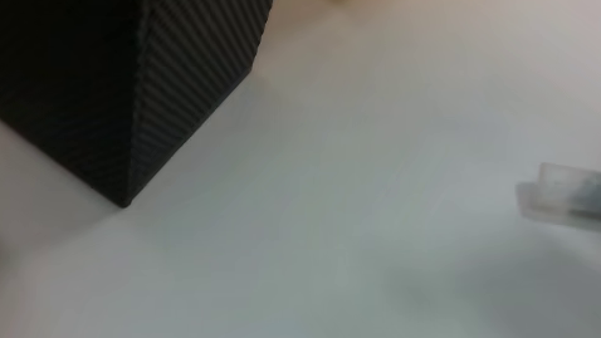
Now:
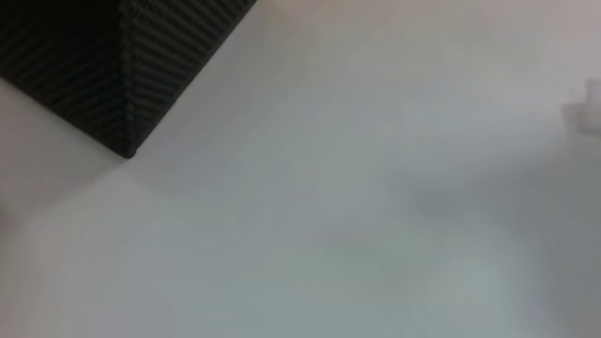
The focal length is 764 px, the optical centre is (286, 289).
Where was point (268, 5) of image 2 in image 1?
[258, 79]
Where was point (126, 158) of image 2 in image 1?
[121, 208]
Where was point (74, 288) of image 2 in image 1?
[66, 324]
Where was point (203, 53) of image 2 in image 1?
[198, 118]
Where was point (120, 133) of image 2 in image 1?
[118, 185]
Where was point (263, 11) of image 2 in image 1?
[253, 84]
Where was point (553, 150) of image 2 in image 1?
[509, 223]
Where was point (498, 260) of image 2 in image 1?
[456, 319]
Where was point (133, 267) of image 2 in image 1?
[123, 307]
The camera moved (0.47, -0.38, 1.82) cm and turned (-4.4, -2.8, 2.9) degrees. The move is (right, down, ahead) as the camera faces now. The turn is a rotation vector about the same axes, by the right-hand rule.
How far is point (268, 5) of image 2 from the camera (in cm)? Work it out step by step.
Same point in image 1: (258, 79)
Lens distortion: small
Without the rotation = (258, 79) rotated by (4.4, 2.8, -2.9) degrees = (283, 15)
Disparity in x = 283 - 268 = 15 px
Pixels from centre = 283 - 286 = -3 px
Depth = (focal length * move right - pixels from centre * move ahead) / disparity = (764 * 0.47 - (-3) * 1.82) / 15 = (359.08 - (-5.46)) / 15 = 364.54 / 15 = 24.3 cm
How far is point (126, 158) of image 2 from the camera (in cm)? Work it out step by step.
Same point in image 1: (121, 208)
Lens distortion: small
Without the rotation = (121, 208) rotated by (4.4, 2.8, -2.9) degrees = (153, 157)
Disparity in x = 153 - 126 = 27 px
Pixels from centre = 153 - 286 = -133 px
Depth = (focal length * move right - pixels from centre * move ahead) / disparity = (764 * 0.47 - (-133) * 1.82) / 27 = (359.08 - (-242.06)) / 27 = 601.14 / 27 = 22.3 cm
